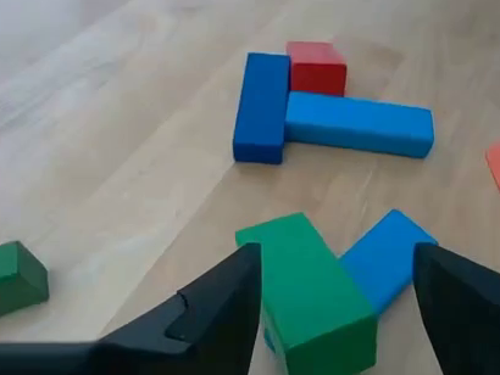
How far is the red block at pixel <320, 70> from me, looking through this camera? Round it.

21 cm

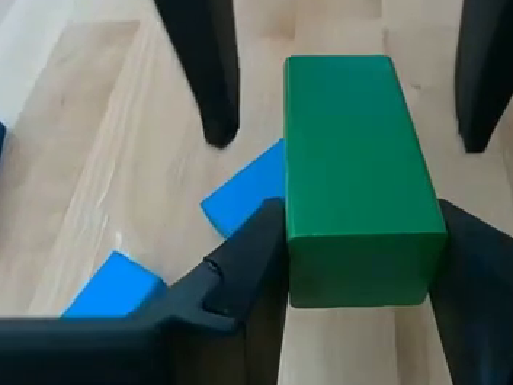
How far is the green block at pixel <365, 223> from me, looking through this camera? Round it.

9 cm

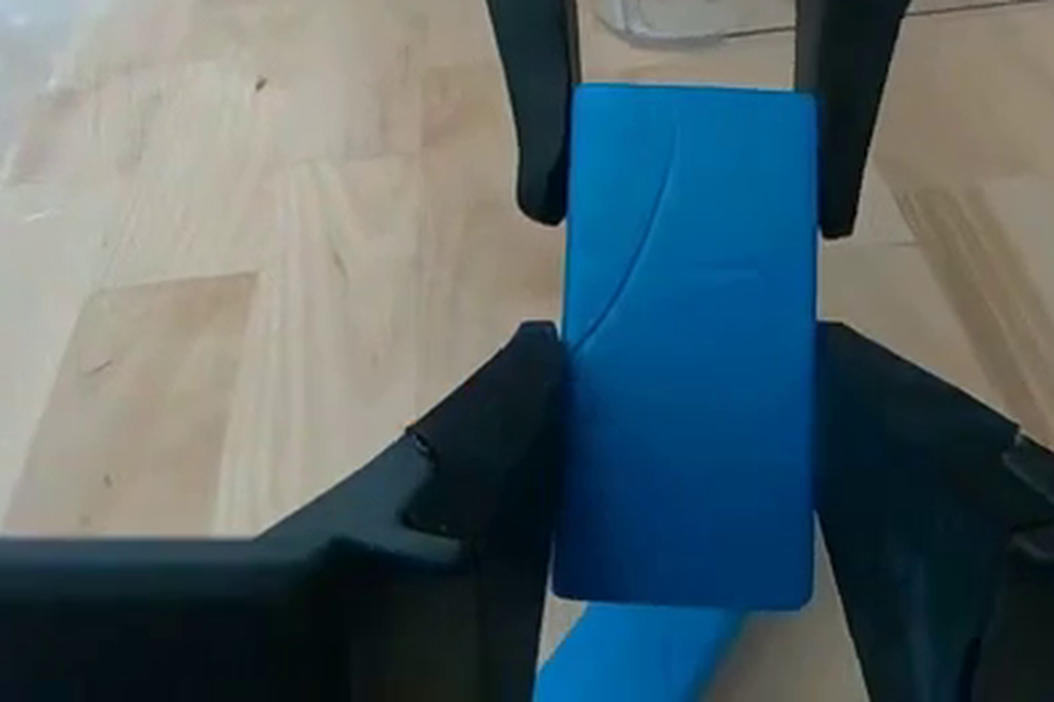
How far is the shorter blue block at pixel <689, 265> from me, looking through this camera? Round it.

10 cm

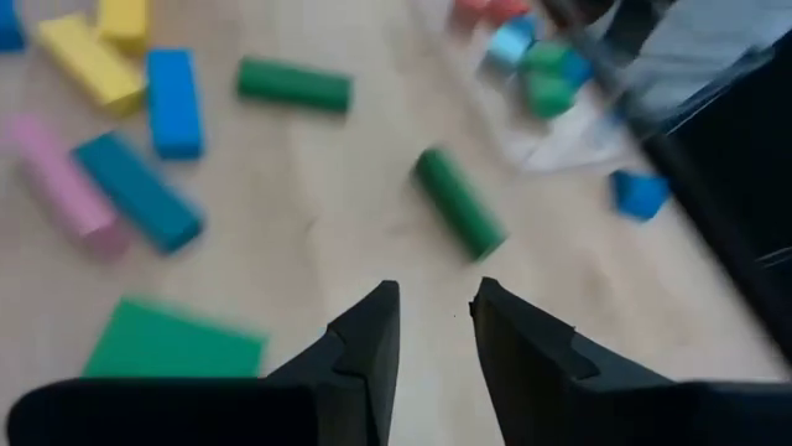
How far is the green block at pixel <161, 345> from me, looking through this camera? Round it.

15 cm

